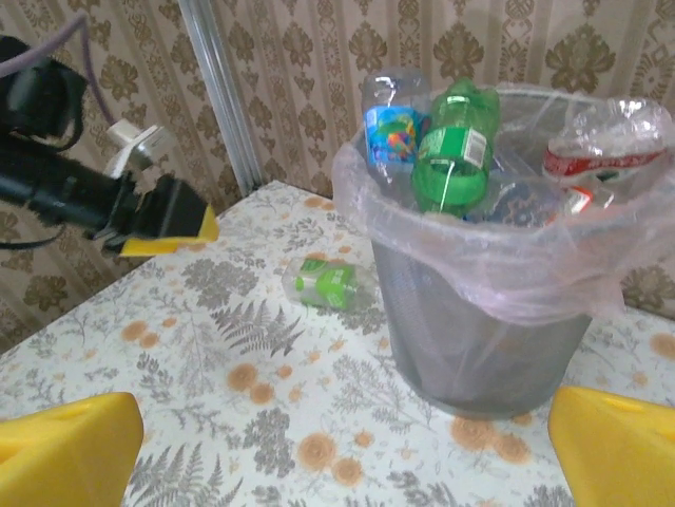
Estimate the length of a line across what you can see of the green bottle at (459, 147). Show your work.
Real span ≈ 5.7 cm
Edges: (422, 140), (492, 154)
Apparent span = √((492 - 422)² + (154 - 140)²) = 71 px
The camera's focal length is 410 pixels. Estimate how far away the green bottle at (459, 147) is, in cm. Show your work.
Depth = focal length × real span / apparent span = 410 × 5.7 / 71 = 32.9 cm
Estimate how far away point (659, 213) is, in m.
0.254
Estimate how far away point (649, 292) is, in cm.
53.9
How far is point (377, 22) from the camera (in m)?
0.565
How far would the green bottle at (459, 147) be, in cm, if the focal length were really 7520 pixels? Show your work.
Depth = focal length × real span / apparent span = 7520 × 5.7 / 71 = 603.7 cm
